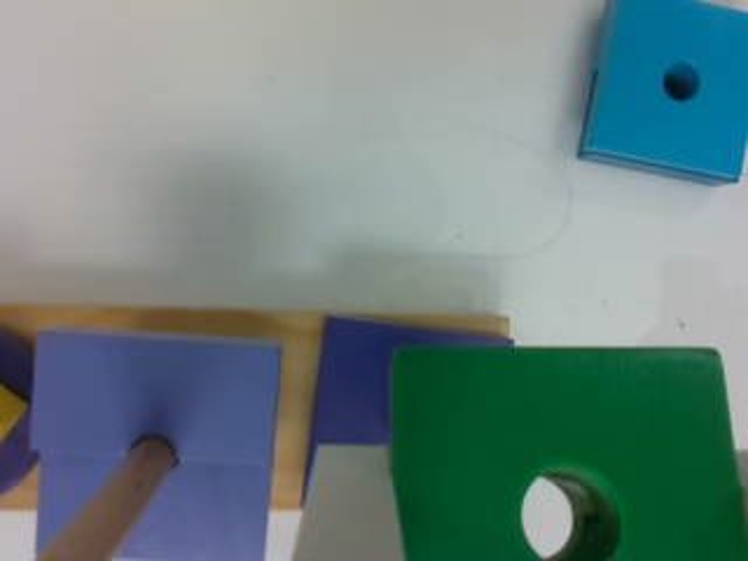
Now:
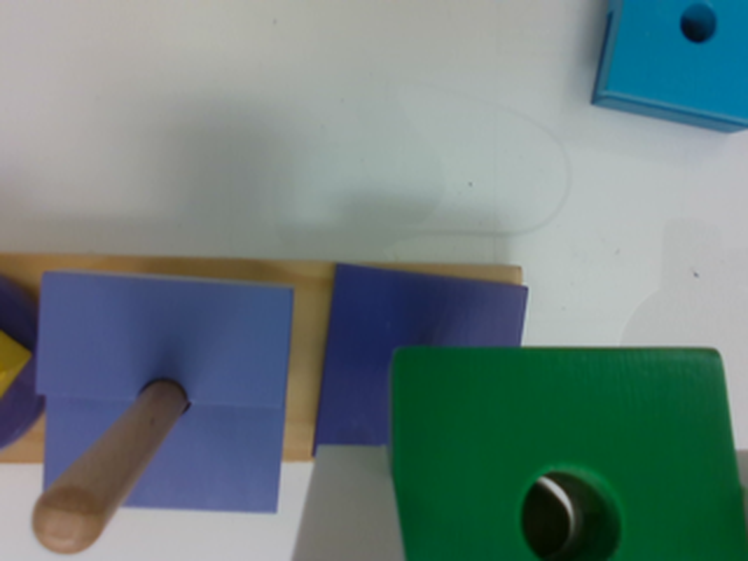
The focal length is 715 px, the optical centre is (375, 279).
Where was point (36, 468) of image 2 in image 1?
[30, 514]
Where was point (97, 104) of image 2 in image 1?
[97, 158]
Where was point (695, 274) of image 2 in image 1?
[681, 324]
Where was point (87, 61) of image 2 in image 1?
[88, 117]
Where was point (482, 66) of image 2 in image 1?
[471, 122]
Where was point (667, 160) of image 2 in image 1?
[652, 212]
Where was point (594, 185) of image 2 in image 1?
[581, 237]
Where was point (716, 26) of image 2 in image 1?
[698, 85]
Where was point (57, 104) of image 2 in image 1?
[58, 158]
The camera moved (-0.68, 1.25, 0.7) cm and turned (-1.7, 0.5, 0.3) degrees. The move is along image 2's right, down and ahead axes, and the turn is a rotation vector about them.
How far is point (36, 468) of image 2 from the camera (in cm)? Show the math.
Same point in image 1: (30, 514)
Lens distortion: small
Corrected for the turn = (30, 514) rotated by (1.7, -0.5, -0.3) degrees = (27, 493)
Shift in y = 493 − 468 = 25 px
Pixels from centre = 493 − 279 = 214 px
Depth = (focal length × move down − pixels from centre × move ahead) ÷ shift = (715 × 1.25 − 214 × 0.7) ÷ 25 = (893.75 − 149.8) ÷ 25 = 743.95 ÷ 25 = 29.8 cm
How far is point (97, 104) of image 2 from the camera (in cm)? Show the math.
Same point in image 1: (97, 158)
Lens distortion: small
Corrected for the turn = (97, 158) rotated by (1.7, -0.5, -0.3) degrees = (88, 137)
Shift in y = 137 − 104 = 33 px
Pixels from centre = 137 − 279 = -142 px
Depth = (focal length × move down − pixels from centre × move ahead) ÷ shift = (715 × 1.25 − (-142) × 0.7) ÷ 33 = (893.75 − (-99.4)) ÷ 33 = 993.15 ÷ 33 = 30.1 cm
